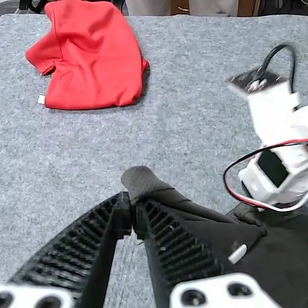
Q1. Would you say point [64, 255] or point [104, 198] is farther from the camera?
A1. In terms of distance to the camera, between point [64, 255] and point [104, 198] the larger belongs to point [104, 198].

Q2. depth of point [306, 27]
Use inches. No need to be exact.
A2. Seen from the camera, point [306, 27] lies at a depth of 20 inches.

Q3. how far is it point [104, 198] to point [199, 93]
Use inches. No need to be exact.
A3. Point [104, 198] and point [199, 93] sit about 9 inches from each other.

Q4. Kindly provide the distance between point [104, 67] and point [306, 27]. Use inches. No need to be exact.
A4. Taking depth into account, point [104, 67] and point [306, 27] are 14 inches apart.

Q5. Compute the depth of point [104, 67] in camera coordinates. Use inches. No need to be exact.
A5. In camera coordinates, point [104, 67] has a depth of 21 inches.

Q6. Depth estimate for point [199, 93], please. Use inches. No need to be exact.
A6. From the lens, point [199, 93] is about 19 inches away.

Q7. Estimate the distance from the camera to point [83, 77]. Use inches. No need to be exact.
A7. Looking through the camera, point [83, 77] is about 21 inches away.

